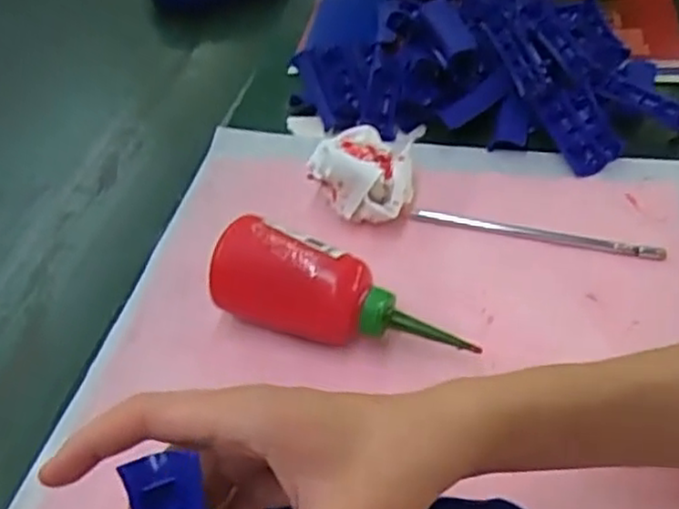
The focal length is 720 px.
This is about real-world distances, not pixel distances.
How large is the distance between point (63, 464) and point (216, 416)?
56 mm

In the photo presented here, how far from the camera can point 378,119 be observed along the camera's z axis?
61.4 centimetres

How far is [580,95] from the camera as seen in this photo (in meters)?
0.61

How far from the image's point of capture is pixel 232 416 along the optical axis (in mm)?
251

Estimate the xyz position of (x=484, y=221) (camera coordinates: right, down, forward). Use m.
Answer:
(0.106, -0.024, 0.529)

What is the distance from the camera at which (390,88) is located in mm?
622

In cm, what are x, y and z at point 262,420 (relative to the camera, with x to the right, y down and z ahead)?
(-2.7, 5.9, 25.2)

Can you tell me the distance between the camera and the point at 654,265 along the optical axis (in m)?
0.49

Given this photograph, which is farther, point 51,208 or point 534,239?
point 51,208

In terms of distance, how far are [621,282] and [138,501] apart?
360mm

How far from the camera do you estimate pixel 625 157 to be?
0.57 meters

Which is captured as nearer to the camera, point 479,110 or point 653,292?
point 653,292

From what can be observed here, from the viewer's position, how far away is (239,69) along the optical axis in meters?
0.78

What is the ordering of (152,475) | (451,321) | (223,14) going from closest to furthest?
(152,475) < (451,321) < (223,14)

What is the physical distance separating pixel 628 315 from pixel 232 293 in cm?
25.7

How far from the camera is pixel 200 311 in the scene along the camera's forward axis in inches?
18.50

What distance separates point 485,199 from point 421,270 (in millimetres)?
84

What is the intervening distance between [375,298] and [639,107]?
1.035ft

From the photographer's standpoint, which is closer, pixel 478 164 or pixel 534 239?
pixel 534 239

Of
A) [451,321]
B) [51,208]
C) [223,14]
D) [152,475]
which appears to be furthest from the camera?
[223,14]

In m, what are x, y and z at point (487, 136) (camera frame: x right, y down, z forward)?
(0.125, -0.099, 0.613)

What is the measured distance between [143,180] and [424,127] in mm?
246

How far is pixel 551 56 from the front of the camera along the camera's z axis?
24.91 inches
